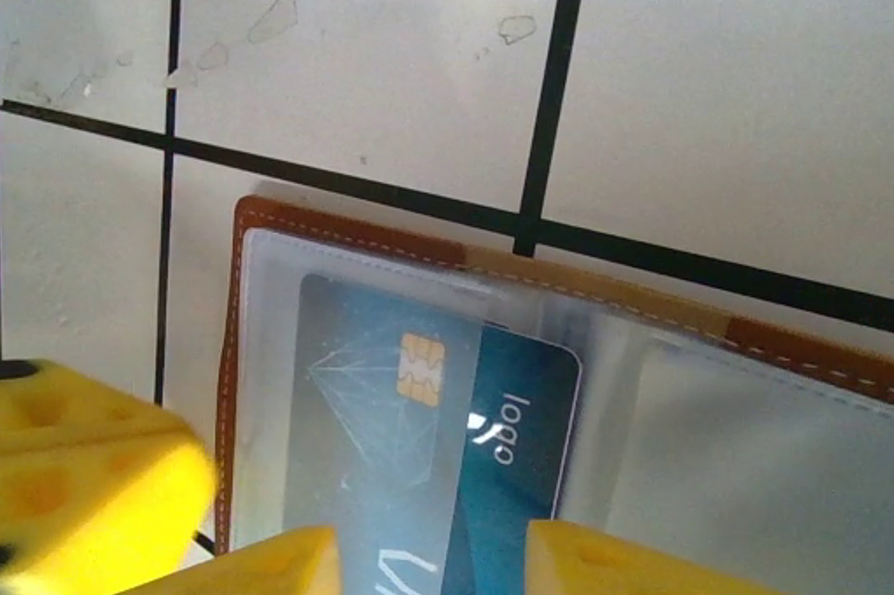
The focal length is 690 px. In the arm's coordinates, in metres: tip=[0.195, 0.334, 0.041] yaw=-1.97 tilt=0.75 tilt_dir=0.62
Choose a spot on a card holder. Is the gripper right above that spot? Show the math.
Card holder: at (802, 464)
Where the gripper would land: (506, 513)
Offset right in the image ≈ 0.040 m
Offset up in the image ≈ 0.014 m
Image right, in the arm's axes = (cos(yaw), sin(yaw)) = (cos(-1.97), sin(-1.97)) = (-0.389, -0.921)
Image up, in the arm's axes = (-sin(yaw), cos(yaw)) = (0.921, -0.389)
Move = offset right × image right + offset up × image up = 0.040 × (-0.389, -0.921) + 0.014 × (0.921, -0.389) = (-0.003, -0.042) m
Goal = tip + move = (0.195, 0.334) + (-0.003, -0.042) = (0.192, 0.292) m
Length of the move = √((-0.003)² + (-0.042)²) = 0.042 m
Lined up (within 0.02 m)? 0.042 ≥ 0.02, so no
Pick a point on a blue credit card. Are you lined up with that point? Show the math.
Blue credit card: at (433, 415)
Where the gripper would land: (506, 513)
Offset right in the image ≈ -0.013 m
Offset up in the image ≈ 0.014 m
Image right, in the arm's axes = (cos(yaw), sin(yaw)) = (cos(-1.97), sin(-1.97)) = (-0.389, -0.921)
Image up, in the arm's axes = (-sin(yaw), cos(yaw)) = (0.921, -0.389)
Move = offset right × image right + offset up × image up = -0.013 × (-0.389, -0.921) + 0.014 × (0.921, -0.389) = (0.018, 0.007) m
Goal = tip + move = (0.195, 0.334) + (0.018, 0.007) = (0.213, 0.341) m
Length of the move = √(0.018² + 0.007²) = 0.019 m
Lined up (within 0.02 m)? 0.019 < 0.02, so yes
